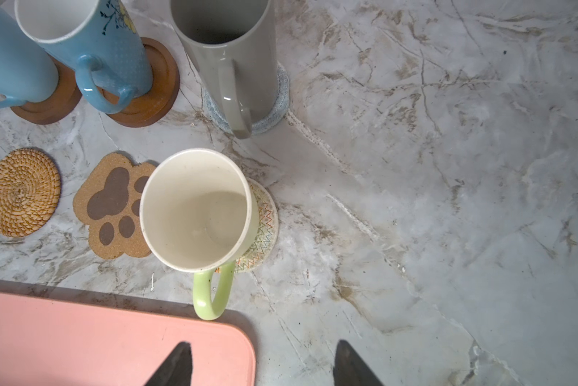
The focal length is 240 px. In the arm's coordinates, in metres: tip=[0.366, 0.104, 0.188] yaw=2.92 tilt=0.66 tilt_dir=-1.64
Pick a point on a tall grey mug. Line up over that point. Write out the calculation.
Tall grey mug: pixel (228, 48)
Spot straight below the gripper: (283, 297)
Error right in the image ≈ -0.032 m
Error up in the image ≈ 0.173 m
Image right, in the arm's axes = (cos(yaw), sin(yaw)) = (cos(2.92), sin(2.92)) = (-0.976, 0.220)
Image up, in the arm's axes = (-sin(yaw), cos(yaw)) = (-0.220, -0.976)
Move = error right * image right + error up * image up = -0.032 * (-0.976, 0.220) + 0.173 * (-0.220, -0.976) = (-0.007, -0.176) m
Target = tip + move = (0.366, 0.104) + (-0.007, -0.176) = (0.359, -0.072) m
Distance to move = sqrt((-0.007)^2 + (-0.176)^2) = 0.176 m
Lined up already (within 0.02 m)? 0.176 >= 0.02, so no
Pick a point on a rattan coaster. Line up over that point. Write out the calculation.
Rattan coaster: pixel (21, 192)
Spot straight below the gripper: (283, 297)
Error right in the image ≈ -0.329 m
Error up in the image ≈ 0.114 m
Image right, in the arm's axes = (cos(yaw), sin(yaw)) = (cos(2.92), sin(2.92)) = (-0.976, 0.220)
Image up, in the arm's axes = (-sin(yaw), cos(yaw)) = (-0.220, -0.976)
Move = error right * image right + error up * image up = -0.329 * (-0.976, 0.220) + 0.114 * (-0.220, -0.976) = (0.296, -0.184) m
Target = tip + move = (0.366, 0.104) + (0.296, -0.184) = (0.662, -0.080) m
Distance to move = sqrt(0.296^2 + (-0.184)^2) = 0.349 m
Lined up already (within 0.02 m)? 0.349 >= 0.02, so no
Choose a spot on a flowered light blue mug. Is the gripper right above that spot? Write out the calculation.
Flowered light blue mug: pixel (97, 44)
Spot straight below the gripper: (283, 297)
Error right in the image ≈ -0.157 m
Error up in the image ≈ 0.209 m
Image right, in the arm's axes = (cos(yaw), sin(yaw)) = (cos(2.92), sin(2.92)) = (-0.976, 0.220)
Image up, in the arm's axes = (-sin(yaw), cos(yaw)) = (-0.220, -0.976)
Move = error right * image right + error up * image up = -0.157 * (-0.976, 0.220) + 0.209 * (-0.220, -0.976) = (0.107, -0.239) m
Target = tip + move = (0.366, 0.104) + (0.107, -0.239) = (0.473, -0.135) m
Distance to move = sqrt(0.107^2 + (-0.239)^2) = 0.262 m
Lined up (within 0.02 m)? 0.262 >= 0.02, so no
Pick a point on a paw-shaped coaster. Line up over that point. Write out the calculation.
Paw-shaped coaster: pixel (110, 203)
Spot straight below the gripper: (283, 297)
Error right in the image ≈ -0.204 m
Error up in the image ≈ 0.097 m
Image right, in the arm's axes = (cos(yaw), sin(yaw)) = (cos(2.92), sin(2.92)) = (-0.976, 0.220)
Image up, in the arm's axes = (-sin(yaw), cos(yaw)) = (-0.220, -0.976)
Move = error right * image right + error up * image up = -0.204 * (-0.976, 0.220) + 0.097 * (-0.220, -0.976) = (0.178, -0.140) m
Target = tip + move = (0.366, 0.104) + (0.178, -0.140) = (0.544, -0.036) m
Distance to move = sqrt(0.178^2 + (-0.140)^2) = 0.226 m
Lined up already (within 0.02 m)? 0.226 >= 0.02, so no
